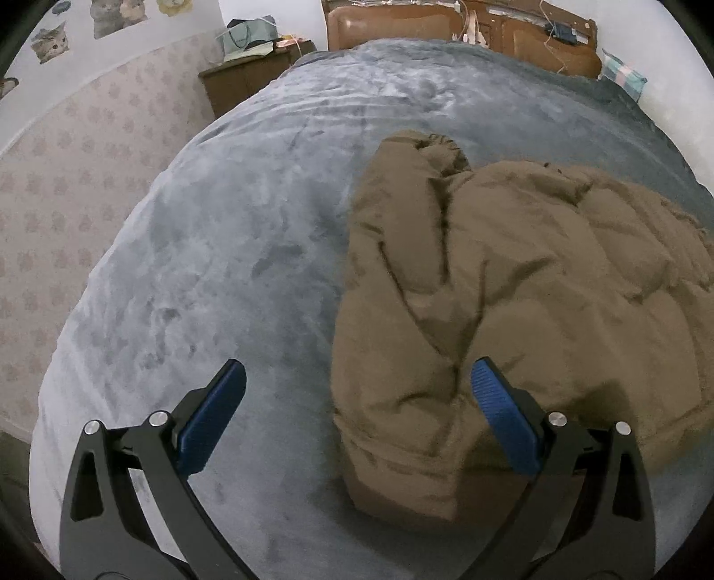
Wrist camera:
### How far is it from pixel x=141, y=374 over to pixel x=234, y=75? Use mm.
Approximately 1649 mm.

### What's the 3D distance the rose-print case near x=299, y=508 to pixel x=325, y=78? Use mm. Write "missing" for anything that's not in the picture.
missing

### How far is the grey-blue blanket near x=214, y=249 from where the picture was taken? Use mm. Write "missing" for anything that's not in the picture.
Approximately 238 mm.

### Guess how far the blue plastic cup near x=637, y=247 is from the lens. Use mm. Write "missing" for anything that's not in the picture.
missing

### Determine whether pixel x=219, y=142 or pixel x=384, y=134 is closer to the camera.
Pixel x=384, y=134.

